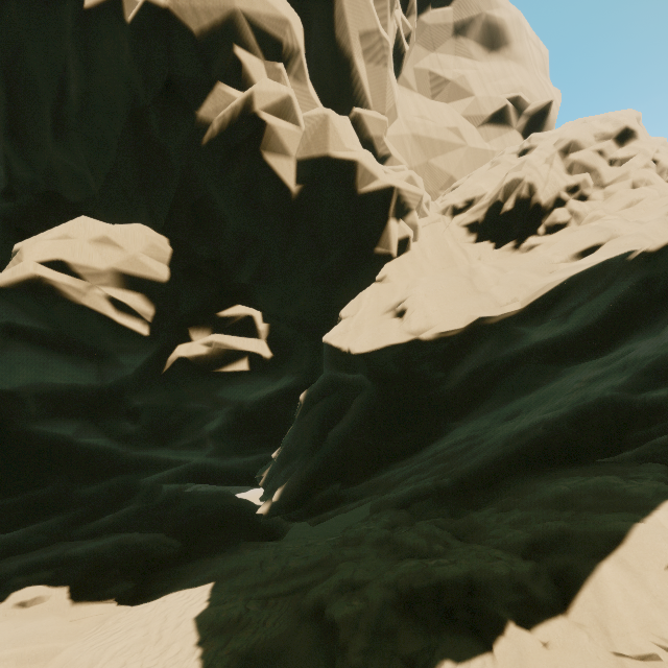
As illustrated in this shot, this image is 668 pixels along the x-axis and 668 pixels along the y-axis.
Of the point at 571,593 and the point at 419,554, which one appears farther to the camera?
the point at 419,554

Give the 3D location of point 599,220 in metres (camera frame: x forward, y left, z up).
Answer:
(8.80, -7.00, 2.98)

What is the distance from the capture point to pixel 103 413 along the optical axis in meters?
11.2

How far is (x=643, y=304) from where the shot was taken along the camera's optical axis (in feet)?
21.1

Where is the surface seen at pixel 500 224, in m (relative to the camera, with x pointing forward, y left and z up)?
(11.07, -5.52, 3.62)

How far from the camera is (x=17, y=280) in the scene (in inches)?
306

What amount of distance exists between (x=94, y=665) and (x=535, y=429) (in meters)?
15.7

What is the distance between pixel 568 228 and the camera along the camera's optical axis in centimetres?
945

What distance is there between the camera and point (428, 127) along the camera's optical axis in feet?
58.4

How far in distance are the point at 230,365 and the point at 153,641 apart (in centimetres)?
725

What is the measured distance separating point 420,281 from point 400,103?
14129mm

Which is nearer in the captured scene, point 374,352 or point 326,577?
point 374,352

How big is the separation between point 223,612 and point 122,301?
351 inches

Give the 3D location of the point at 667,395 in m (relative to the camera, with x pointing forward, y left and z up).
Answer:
(11.85, -11.83, -2.17)

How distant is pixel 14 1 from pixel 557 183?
1764 cm

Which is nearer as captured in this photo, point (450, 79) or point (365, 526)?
point (365, 526)

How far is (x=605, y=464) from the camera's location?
11.9 metres

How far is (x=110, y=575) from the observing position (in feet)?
36.5

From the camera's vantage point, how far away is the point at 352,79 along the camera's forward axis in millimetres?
13828

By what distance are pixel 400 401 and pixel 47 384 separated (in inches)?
450

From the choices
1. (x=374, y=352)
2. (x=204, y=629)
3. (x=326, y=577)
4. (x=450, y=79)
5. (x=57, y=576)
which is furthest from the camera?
(x=450, y=79)

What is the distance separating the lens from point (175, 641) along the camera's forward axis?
832 centimetres

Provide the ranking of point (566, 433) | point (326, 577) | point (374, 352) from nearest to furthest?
point (374, 352)
point (326, 577)
point (566, 433)
